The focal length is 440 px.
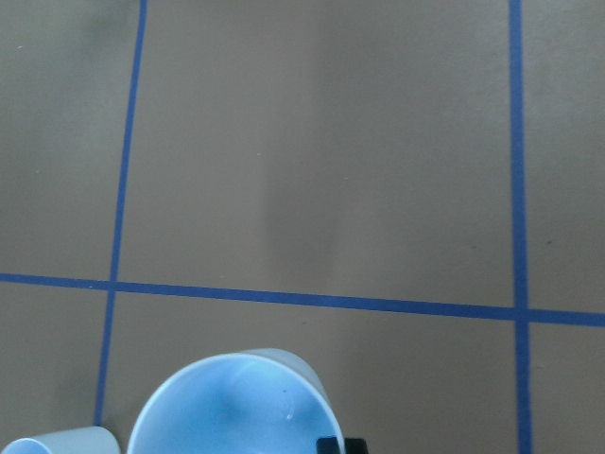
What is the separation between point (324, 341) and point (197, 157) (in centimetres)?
23.0

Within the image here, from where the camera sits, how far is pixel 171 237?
0.46m

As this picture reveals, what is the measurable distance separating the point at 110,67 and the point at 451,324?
46.4cm

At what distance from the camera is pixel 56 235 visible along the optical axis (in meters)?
0.51

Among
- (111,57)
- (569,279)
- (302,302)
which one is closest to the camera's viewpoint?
(569,279)

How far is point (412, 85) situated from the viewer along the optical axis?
39.9 centimetres

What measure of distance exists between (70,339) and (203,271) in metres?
0.18

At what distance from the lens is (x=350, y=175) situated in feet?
1.33

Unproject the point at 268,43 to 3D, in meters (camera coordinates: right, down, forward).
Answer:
(-0.035, -0.188, 0.451)

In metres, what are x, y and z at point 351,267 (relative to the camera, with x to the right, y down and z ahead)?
(0.044, 0.038, 0.397)

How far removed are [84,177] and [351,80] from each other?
0.32 meters

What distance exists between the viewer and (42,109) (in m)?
0.54

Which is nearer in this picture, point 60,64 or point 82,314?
point 82,314

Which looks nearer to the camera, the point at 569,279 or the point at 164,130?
the point at 569,279

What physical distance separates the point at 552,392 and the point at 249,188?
313mm

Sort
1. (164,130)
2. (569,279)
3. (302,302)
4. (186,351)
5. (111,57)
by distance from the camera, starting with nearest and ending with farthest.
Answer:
1. (569,279)
2. (302,302)
3. (186,351)
4. (164,130)
5. (111,57)

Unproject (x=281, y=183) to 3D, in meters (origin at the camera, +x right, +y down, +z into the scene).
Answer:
(-0.021, -0.041, 0.427)

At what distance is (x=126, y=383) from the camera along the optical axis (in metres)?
0.45

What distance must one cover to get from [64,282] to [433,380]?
405 mm

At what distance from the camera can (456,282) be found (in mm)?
365

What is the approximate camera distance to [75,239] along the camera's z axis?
0.50 m

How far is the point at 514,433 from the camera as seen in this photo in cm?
33.6

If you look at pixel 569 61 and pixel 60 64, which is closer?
pixel 569 61
